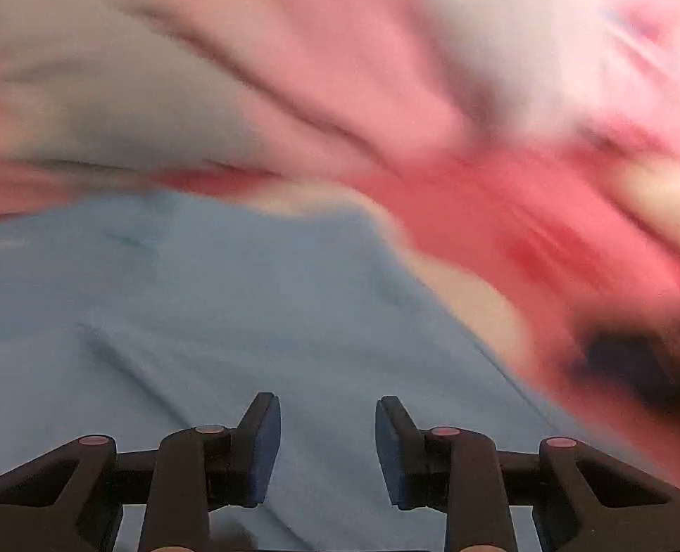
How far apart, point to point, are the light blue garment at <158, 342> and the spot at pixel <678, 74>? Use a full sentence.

The light blue garment at <158, 342> and the spot at pixel <678, 74> are 0.583 meters apart.

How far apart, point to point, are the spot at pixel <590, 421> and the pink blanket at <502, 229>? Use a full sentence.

The spot at pixel <590, 421> and the pink blanket at <502, 229> are 0.178 meters apart.

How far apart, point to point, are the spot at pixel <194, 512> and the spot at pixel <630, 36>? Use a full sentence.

The spot at pixel <194, 512> and the spot at pixel <630, 36> are 0.580 meters apart.

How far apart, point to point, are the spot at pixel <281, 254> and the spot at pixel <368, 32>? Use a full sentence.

The spot at pixel <281, 254> and the spot at pixel <368, 32> are 0.144 meters apart.

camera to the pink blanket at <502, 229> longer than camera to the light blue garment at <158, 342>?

Yes.

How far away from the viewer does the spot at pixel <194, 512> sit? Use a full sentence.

The camera is separated from the spot at pixel <194, 512> by 0.071 meters.

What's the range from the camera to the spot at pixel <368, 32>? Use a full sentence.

The z-distance from the camera to the spot at pixel <368, 32> is 0.295 meters.

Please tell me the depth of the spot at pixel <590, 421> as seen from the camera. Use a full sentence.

Looking through the camera, the spot at pixel <590, 421> is about 0.213 meters away.

